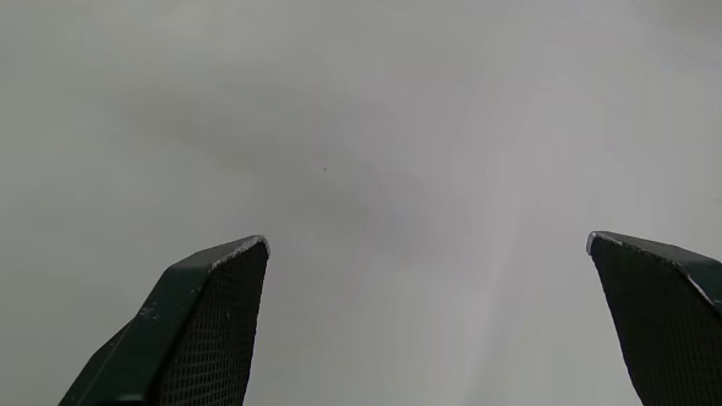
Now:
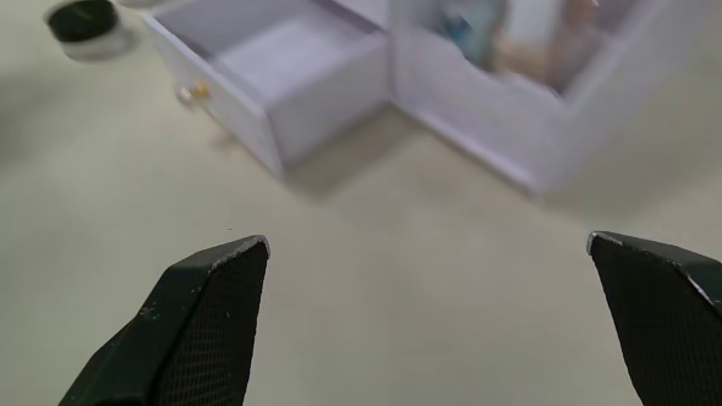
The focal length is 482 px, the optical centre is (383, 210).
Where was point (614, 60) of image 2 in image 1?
out of view
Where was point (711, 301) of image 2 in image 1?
on the gripper
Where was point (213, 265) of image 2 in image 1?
on the gripper
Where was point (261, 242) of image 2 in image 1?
on the gripper
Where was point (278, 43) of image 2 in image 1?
out of view
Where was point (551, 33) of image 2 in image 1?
out of view
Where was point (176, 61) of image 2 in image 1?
out of view
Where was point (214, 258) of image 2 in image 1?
on the gripper
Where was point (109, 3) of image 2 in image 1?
out of view
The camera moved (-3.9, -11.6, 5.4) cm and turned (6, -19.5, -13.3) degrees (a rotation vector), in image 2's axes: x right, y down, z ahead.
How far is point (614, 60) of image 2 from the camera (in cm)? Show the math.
Match in image 1: out of view, so can't triangulate
Depth ≈ 21.5 cm
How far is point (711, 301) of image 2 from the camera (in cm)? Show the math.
Match in image 1: it moves with the camera, so can't triangulate
Depth ≈ 6.5 cm
